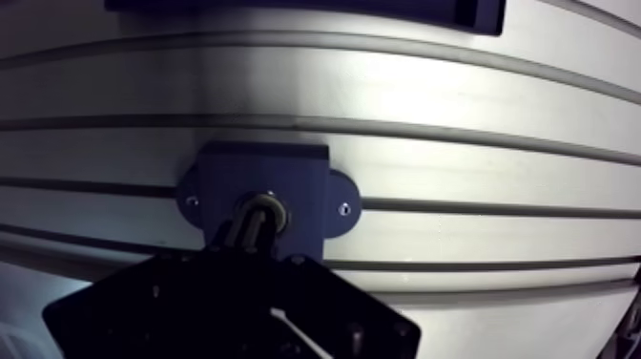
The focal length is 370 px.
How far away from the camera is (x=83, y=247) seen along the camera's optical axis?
25.8cm

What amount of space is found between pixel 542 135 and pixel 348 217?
0.143 m

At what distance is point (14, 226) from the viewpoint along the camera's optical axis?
0.834ft

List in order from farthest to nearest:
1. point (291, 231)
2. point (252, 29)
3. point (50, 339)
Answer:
point (50, 339)
point (291, 231)
point (252, 29)

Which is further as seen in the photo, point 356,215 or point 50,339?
point 50,339

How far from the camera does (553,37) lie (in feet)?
0.598

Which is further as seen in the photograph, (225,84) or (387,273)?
(387,273)

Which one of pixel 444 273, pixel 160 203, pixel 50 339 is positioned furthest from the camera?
pixel 50 339

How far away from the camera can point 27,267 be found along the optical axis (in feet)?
0.838

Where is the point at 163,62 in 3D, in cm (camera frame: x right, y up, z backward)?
(-9.2, 7.6, -19.7)

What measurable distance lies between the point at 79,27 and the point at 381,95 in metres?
0.200

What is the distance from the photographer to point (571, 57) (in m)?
0.186

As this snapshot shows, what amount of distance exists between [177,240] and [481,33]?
9.25 inches

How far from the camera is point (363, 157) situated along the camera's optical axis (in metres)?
0.221

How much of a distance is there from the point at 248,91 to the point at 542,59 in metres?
0.185

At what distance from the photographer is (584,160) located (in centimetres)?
21.7

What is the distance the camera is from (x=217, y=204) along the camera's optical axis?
20.9 cm

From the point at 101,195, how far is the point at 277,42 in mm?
167

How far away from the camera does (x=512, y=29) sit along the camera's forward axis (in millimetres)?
183

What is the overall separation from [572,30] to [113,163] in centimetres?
32.3

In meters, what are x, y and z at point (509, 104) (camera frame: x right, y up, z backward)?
(0.122, 0.054, -0.203)

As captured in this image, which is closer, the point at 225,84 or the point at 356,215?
the point at 225,84

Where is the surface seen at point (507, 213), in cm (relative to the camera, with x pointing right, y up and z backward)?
(13.8, -1.7, -23.8)
